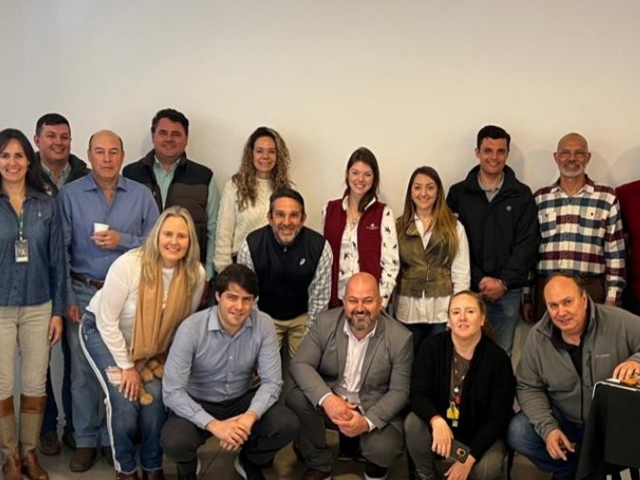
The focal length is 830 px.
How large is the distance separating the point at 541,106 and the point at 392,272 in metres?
1.40

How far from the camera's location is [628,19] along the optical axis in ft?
15.1

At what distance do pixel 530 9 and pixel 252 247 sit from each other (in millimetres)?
2093

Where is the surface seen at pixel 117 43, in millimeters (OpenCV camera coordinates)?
(-1167, -1132, 4881)

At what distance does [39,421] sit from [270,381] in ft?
3.73

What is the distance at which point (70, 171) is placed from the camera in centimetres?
440

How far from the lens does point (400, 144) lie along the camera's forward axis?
479 cm

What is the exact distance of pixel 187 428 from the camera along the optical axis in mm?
3557

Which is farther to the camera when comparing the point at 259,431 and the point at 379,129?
the point at 379,129

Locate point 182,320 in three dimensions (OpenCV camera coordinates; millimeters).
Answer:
(-609, 359, 3712)

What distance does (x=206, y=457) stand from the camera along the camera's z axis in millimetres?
4178

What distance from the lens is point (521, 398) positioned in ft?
11.6

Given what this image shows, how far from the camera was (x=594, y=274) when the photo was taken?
14.2 feet

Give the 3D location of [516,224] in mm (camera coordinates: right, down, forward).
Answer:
(1018, -80, 4308)

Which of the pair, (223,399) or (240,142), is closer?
(223,399)

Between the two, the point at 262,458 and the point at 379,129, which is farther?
the point at 379,129

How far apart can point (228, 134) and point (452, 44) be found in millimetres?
1372

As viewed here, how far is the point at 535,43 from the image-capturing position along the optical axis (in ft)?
15.3

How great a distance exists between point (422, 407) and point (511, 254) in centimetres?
110

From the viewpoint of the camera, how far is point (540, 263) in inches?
173

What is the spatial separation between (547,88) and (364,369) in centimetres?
201
